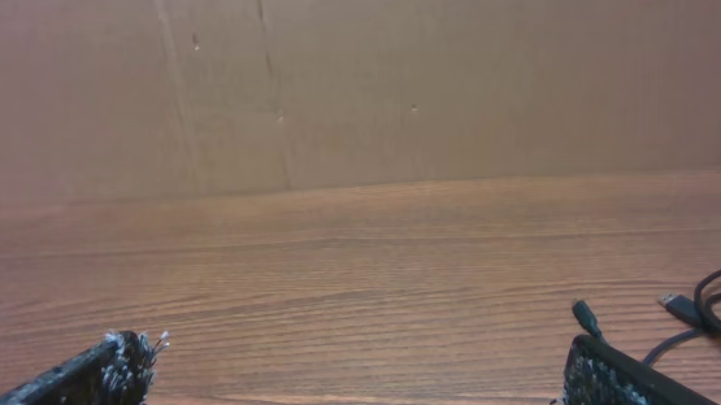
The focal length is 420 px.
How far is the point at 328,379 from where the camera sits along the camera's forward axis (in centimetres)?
31.9

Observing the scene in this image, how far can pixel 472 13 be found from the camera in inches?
20.97

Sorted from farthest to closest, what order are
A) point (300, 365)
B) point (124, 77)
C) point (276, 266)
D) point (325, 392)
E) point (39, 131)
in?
1. point (39, 131)
2. point (124, 77)
3. point (276, 266)
4. point (300, 365)
5. point (325, 392)

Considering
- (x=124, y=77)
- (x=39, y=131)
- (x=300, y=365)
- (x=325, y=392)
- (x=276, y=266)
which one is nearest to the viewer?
(x=325, y=392)

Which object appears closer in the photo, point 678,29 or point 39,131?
point 678,29

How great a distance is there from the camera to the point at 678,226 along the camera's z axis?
18.02 inches

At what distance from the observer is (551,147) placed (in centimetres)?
59.9

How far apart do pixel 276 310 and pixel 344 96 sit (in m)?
0.324

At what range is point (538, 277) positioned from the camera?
1.329 ft

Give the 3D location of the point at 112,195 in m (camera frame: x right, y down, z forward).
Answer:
(-0.410, -0.012, 0.694)

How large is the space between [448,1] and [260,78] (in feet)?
0.892

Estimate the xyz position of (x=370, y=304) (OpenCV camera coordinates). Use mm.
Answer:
(10, 95, 394)

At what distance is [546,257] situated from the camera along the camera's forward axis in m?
0.432

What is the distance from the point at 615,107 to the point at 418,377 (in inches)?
18.68

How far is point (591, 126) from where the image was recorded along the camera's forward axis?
22.92 inches

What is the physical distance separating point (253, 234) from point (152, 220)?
18.1 cm

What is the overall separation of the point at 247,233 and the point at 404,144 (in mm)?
254

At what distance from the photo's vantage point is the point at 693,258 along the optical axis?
0.404m

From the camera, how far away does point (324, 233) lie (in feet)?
1.719

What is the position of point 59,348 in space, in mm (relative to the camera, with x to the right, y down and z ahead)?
(-273, 133, 380)

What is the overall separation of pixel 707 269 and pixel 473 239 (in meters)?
0.216

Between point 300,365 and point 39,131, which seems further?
point 39,131
